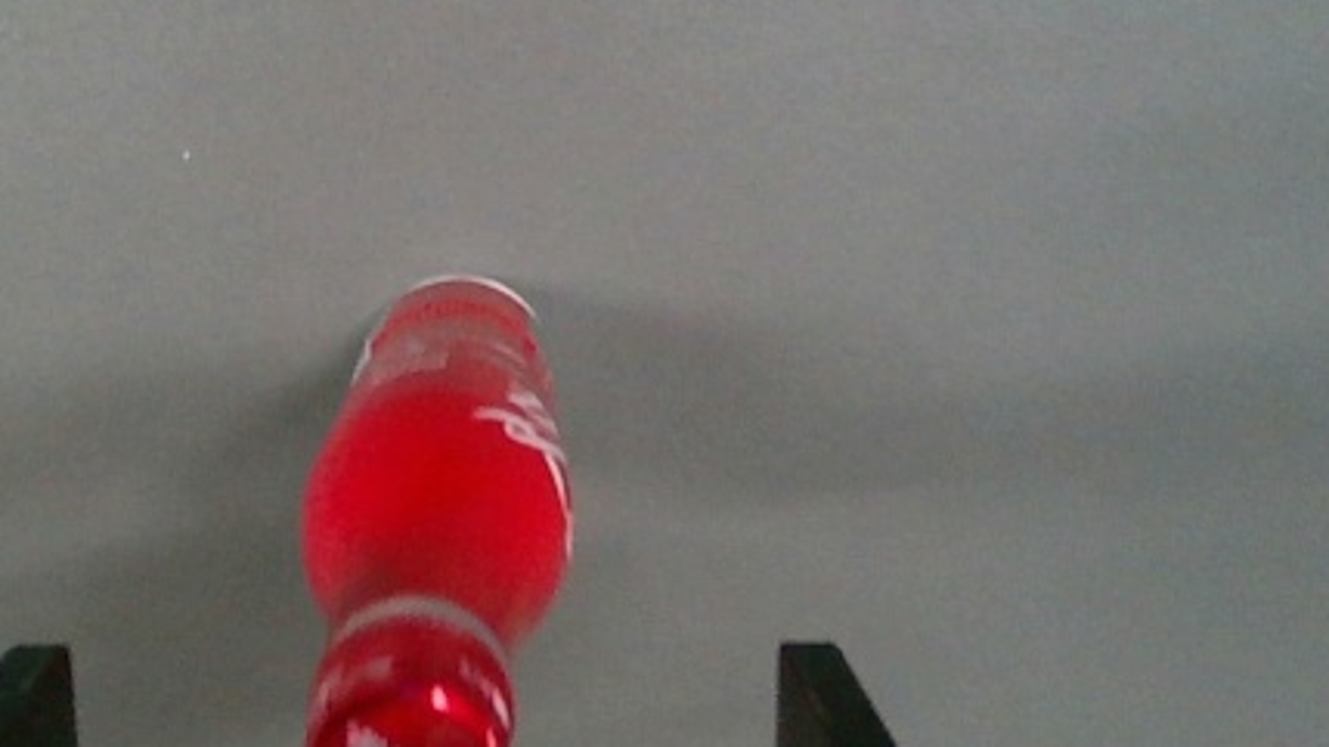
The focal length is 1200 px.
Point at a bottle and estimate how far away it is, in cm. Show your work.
Position in the image: (435, 509)
Edges: (308, 567), (565, 567)
Span in pixels = 565 - 308 = 257 px
Real span ≈ 4.4 cm
Distance from the camera = focal length * real span / span in pixels = 1200 * 4.4 / 257 = 20.5 cm
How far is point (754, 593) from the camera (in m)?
0.344
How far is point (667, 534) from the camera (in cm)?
34.0
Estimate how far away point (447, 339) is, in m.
0.262
